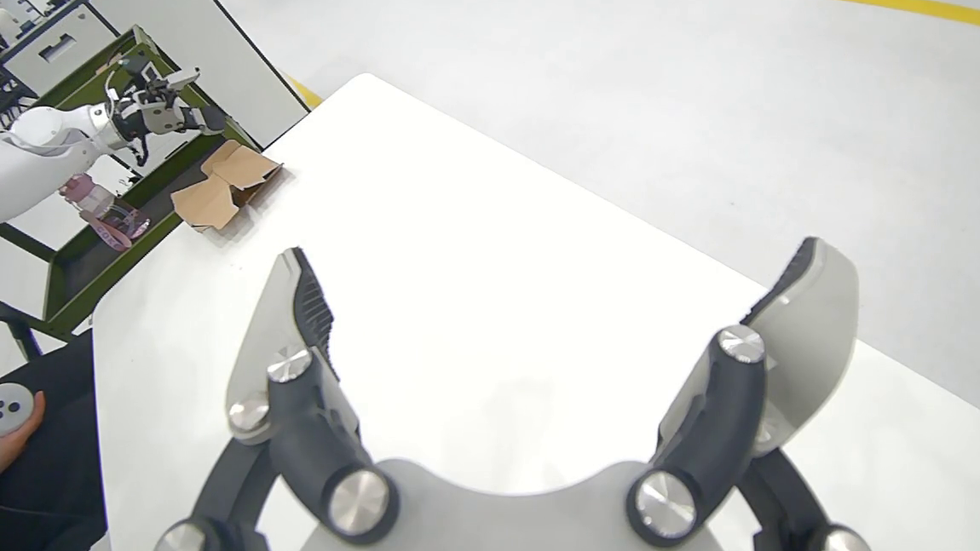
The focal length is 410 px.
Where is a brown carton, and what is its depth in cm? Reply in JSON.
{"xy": [236, 172], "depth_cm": 59.6}
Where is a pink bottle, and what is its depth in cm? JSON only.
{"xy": [112, 219], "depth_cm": 90.4}
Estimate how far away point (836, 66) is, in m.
1.23
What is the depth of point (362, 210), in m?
0.51
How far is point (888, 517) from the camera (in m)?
0.21
